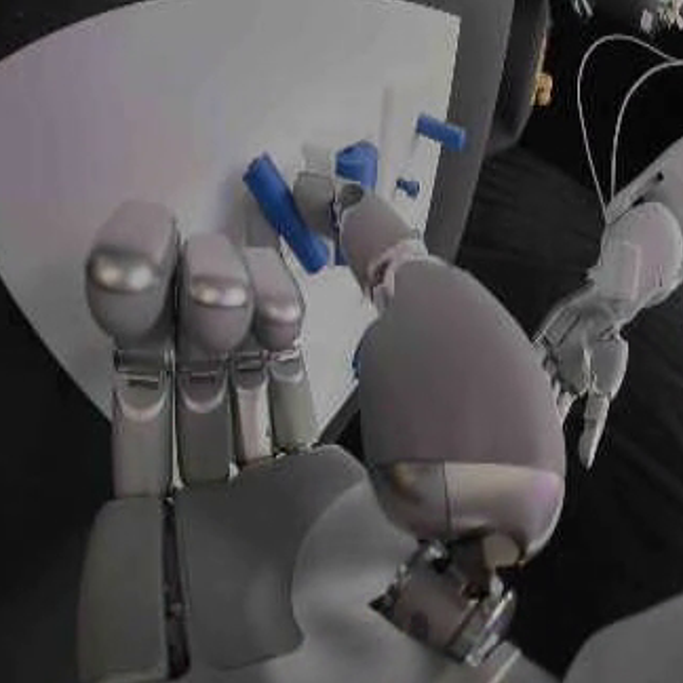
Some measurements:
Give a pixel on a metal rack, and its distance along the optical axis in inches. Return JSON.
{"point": null, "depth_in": null}
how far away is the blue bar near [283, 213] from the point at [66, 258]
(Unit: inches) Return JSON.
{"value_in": 4}
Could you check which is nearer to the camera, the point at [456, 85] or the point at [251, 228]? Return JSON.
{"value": "point at [251, 228]"}
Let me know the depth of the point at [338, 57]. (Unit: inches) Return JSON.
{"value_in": 5}
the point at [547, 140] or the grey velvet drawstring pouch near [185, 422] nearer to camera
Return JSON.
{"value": null}
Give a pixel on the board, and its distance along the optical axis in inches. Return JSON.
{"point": [98, 119], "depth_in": 2}
